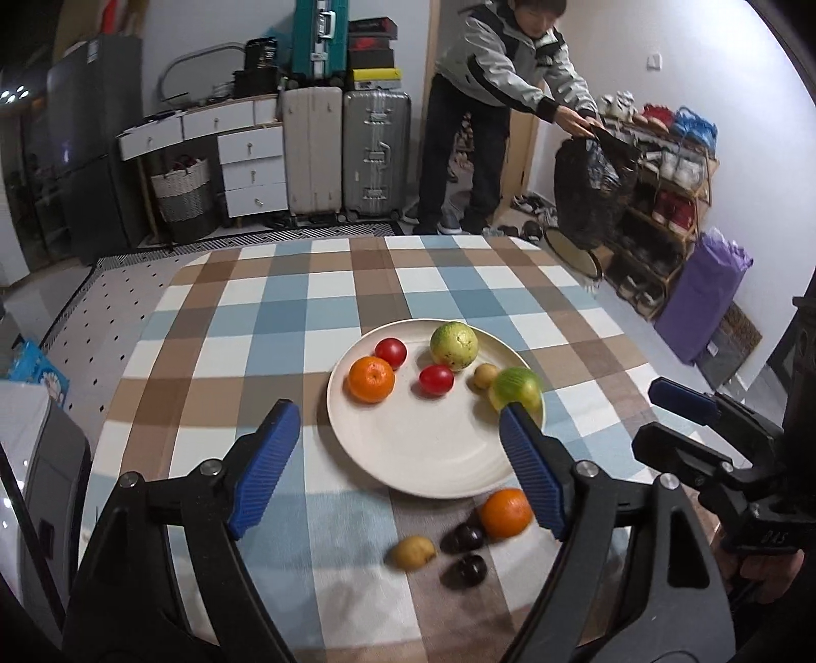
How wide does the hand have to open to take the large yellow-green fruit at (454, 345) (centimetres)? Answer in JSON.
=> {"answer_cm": 5}
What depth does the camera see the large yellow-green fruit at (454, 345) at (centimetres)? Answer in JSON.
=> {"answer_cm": 32}
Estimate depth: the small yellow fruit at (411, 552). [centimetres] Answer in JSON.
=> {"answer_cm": 18}
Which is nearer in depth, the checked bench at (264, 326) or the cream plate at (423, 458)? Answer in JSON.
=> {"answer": "cream plate"}
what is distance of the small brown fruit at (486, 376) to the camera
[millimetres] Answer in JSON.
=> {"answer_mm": 316}
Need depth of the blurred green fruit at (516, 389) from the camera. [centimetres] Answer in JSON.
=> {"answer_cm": 28}
